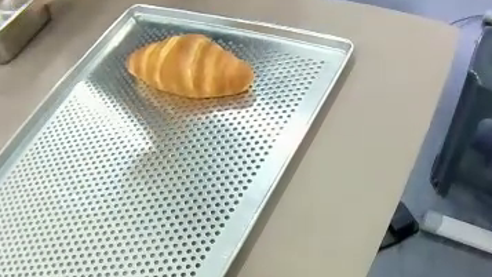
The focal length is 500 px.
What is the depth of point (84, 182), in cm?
47.8
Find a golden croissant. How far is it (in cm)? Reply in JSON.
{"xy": [190, 65], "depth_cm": 47.7}
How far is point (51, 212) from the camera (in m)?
0.467
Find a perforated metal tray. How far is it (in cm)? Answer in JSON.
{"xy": [134, 219], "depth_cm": 44.1}
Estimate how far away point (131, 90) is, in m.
0.536
